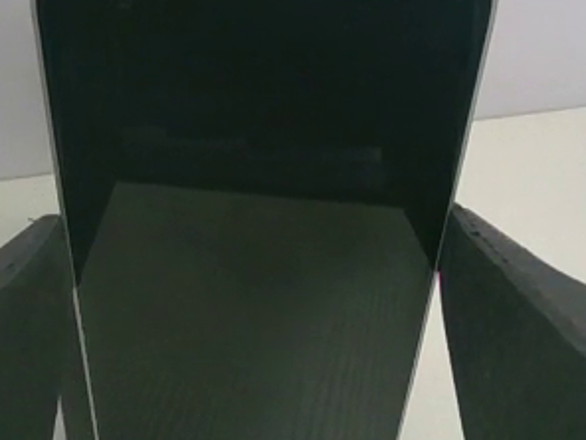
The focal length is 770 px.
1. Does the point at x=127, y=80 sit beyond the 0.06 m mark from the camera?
Yes.
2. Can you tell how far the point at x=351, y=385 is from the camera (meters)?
About 0.168 m.
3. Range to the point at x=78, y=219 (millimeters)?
About 134 mm.
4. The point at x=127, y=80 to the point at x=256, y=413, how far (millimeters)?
About 85 mm.
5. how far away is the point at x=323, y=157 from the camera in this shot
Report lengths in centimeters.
About 12.9 cm.
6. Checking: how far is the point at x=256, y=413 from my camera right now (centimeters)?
About 17.2 cm.
